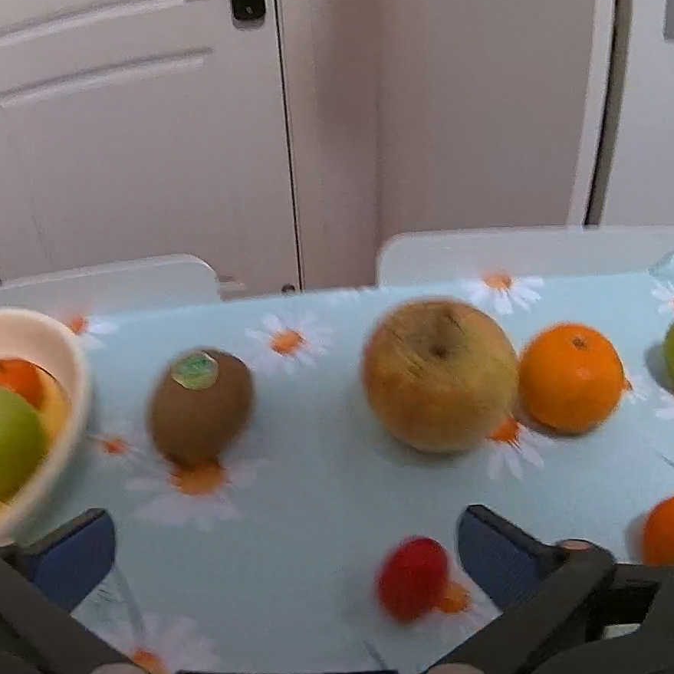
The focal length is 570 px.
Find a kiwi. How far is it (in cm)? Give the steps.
Location: (202, 418)
Edges: (169, 461), (230, 354)
Size in the image = √((230 - 169)² + (461 - 354)²) = 123 px
True size ≈ 6.1 cm
Depth = focal length × true size / size in the image = 570 × 6.1 / 123 = 28.3 cm
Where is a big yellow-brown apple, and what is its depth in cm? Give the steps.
Location: (440, 376)
Edges: (440, 297), (440, 454)
Size in the image = 454 - 297 = 157 px
True size ≈ 7.1 cm
Depth = focal length × true size / size in the image = 570 × 7.1 / 157 = 25.8 cm
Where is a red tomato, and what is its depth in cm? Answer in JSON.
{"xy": [413, 579], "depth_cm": 19.6}
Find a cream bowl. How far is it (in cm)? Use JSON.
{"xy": [64, 345], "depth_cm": 30.5}
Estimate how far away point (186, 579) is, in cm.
23.2
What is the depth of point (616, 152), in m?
0.380
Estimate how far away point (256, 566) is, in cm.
23.5
